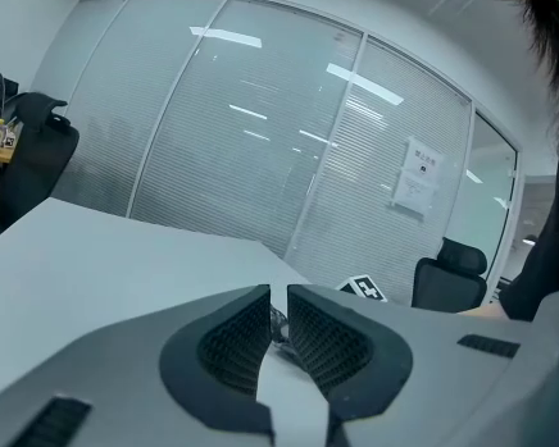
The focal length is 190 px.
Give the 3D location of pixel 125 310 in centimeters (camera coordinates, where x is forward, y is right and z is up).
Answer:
(30.3, -28.9, -17.7)

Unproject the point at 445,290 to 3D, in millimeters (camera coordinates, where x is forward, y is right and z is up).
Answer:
(819, 850, -377)

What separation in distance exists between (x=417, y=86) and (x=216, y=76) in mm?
1396

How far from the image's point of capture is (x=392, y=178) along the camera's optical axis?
1.103m

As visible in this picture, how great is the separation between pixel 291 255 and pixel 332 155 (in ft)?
2.124

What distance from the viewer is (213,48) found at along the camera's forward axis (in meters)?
0.900

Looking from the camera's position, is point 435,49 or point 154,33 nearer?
point 154,33

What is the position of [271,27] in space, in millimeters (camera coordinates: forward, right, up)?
(882, -54, 1283)

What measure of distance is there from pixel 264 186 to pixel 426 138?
1.155 m

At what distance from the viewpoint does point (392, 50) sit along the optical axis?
92.3 centimetres

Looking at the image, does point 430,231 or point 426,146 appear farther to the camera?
point 430,231

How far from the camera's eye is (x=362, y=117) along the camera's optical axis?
1024 mm

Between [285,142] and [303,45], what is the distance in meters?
0.692

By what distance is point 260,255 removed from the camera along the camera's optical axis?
891 millimetres

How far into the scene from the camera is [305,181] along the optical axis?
109.6cm

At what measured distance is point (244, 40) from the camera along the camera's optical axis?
89.8cm

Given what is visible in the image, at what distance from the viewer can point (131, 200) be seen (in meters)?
1.077

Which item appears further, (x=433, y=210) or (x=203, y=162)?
(x=433, y=210)

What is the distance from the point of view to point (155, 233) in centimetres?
63.1

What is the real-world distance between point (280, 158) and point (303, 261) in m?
0.640

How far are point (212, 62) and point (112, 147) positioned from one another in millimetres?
896
